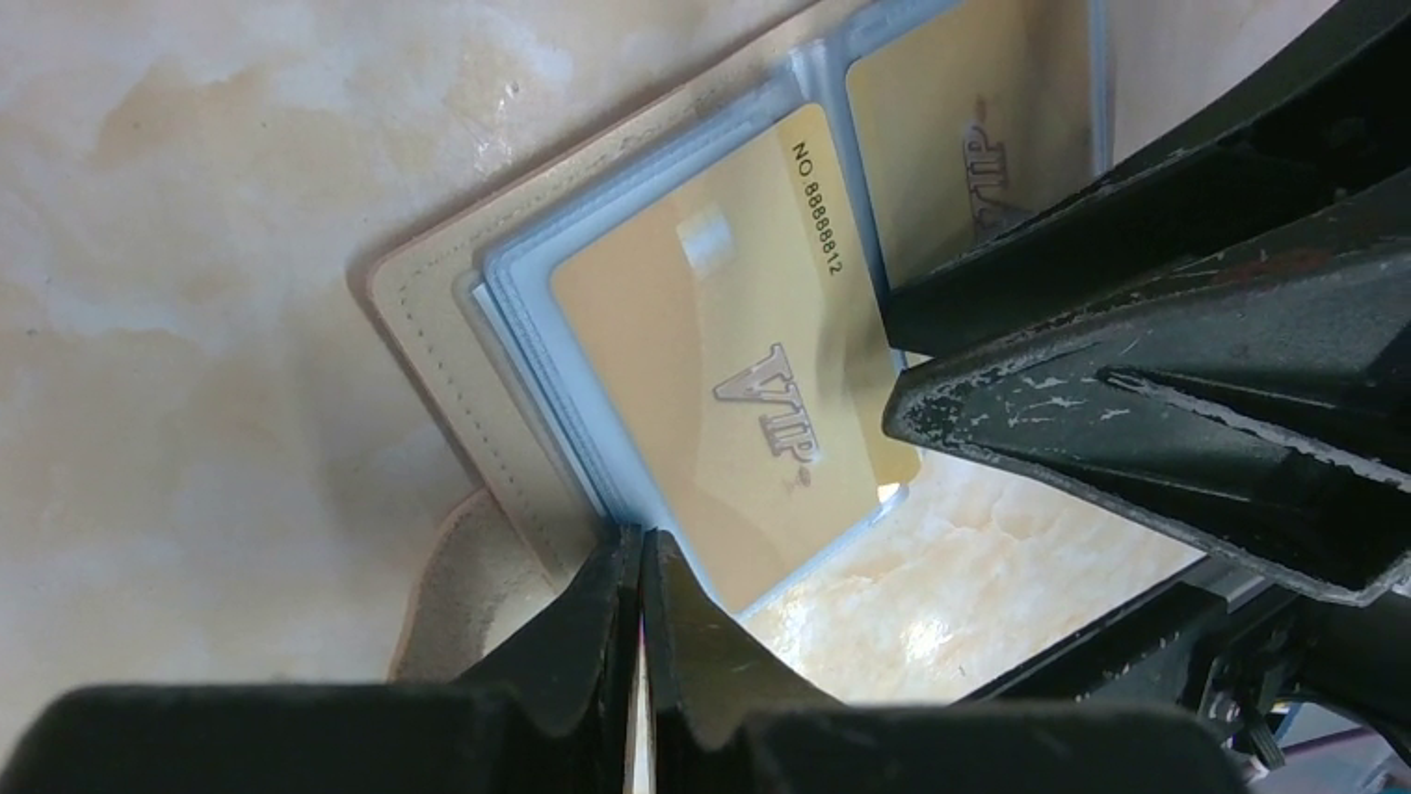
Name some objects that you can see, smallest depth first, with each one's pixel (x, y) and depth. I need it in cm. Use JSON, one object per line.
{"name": "gold VIP card", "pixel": [731, 326], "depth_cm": 14.3}
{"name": "gold VIP card", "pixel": [975, 121], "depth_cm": 15.7}
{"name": "beige card holder", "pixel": [1017, 69], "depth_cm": 15.9}

